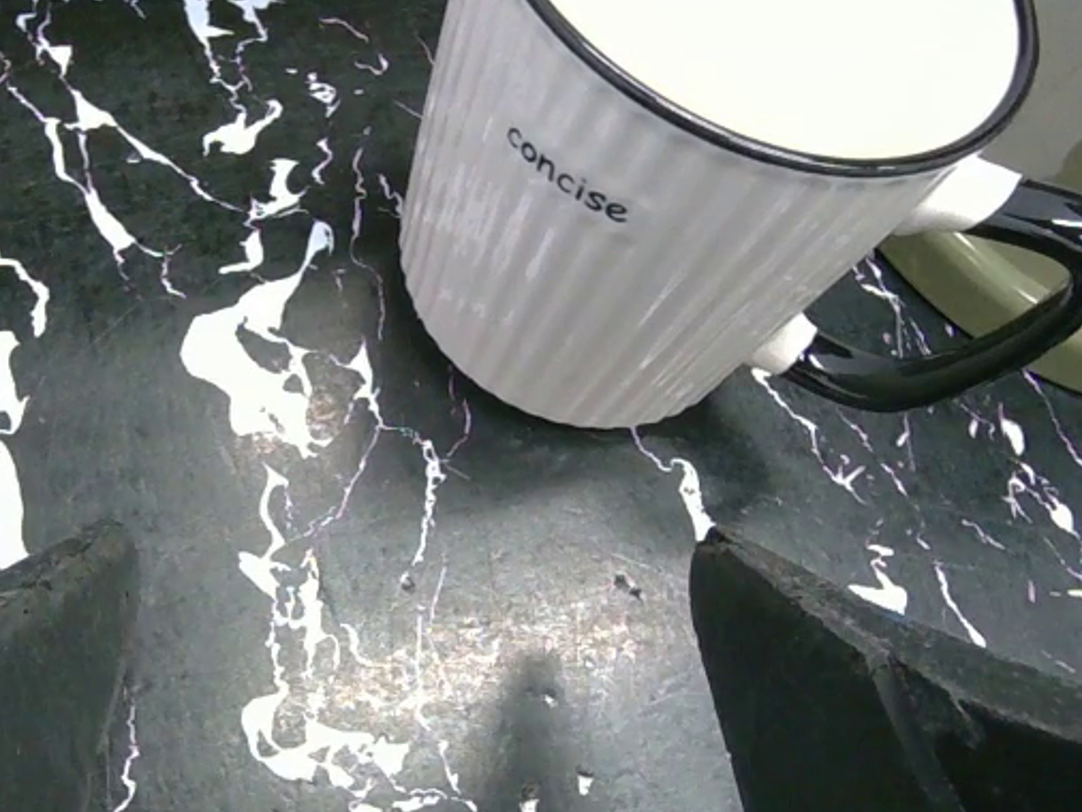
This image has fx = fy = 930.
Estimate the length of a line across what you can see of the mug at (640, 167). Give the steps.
True size: about 9.8 cm
Edge pixels: (413, 167), (1001, 167)
Size in the image = 1001 - 413 = 588 px
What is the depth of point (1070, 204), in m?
0.14
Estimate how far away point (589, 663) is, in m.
0.19
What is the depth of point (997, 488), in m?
0.22
